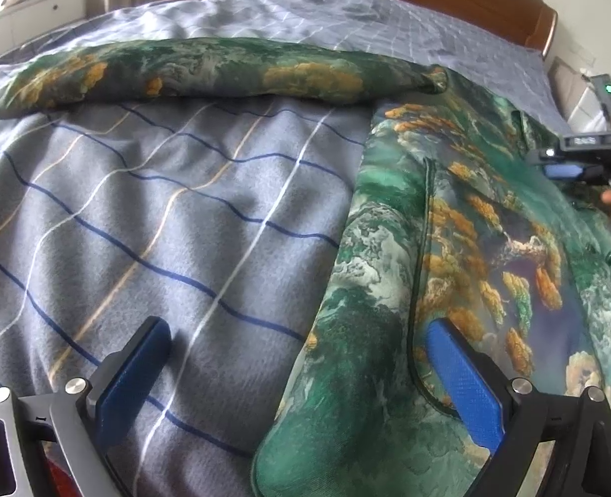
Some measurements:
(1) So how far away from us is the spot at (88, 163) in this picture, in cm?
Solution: 14.6
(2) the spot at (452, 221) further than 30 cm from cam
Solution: no
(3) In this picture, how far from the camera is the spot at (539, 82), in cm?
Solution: 109.5
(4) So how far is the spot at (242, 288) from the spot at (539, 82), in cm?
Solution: 182.0
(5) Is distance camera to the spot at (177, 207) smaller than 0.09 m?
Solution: no
